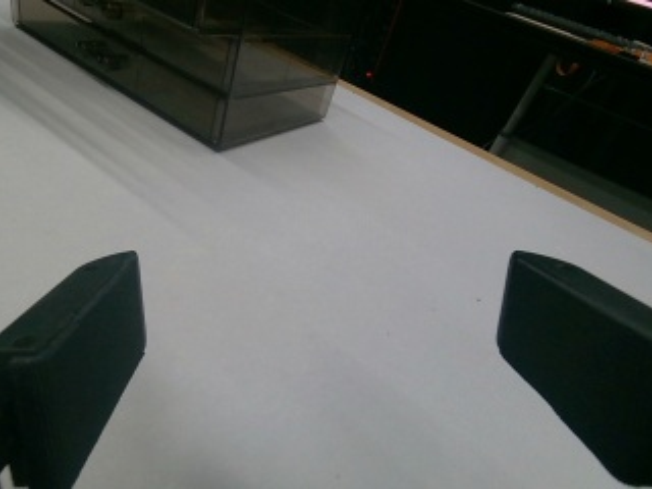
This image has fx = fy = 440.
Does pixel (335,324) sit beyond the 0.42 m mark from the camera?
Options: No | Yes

No

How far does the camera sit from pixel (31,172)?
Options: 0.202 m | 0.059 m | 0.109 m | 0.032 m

0.202 m

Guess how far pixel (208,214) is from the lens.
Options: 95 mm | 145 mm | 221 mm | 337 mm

221 mm

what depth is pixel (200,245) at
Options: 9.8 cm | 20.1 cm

20.1 cm

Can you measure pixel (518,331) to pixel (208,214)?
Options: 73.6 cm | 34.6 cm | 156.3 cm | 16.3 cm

16.3 cm

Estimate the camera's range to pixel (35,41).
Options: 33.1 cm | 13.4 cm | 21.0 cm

33.1 cm

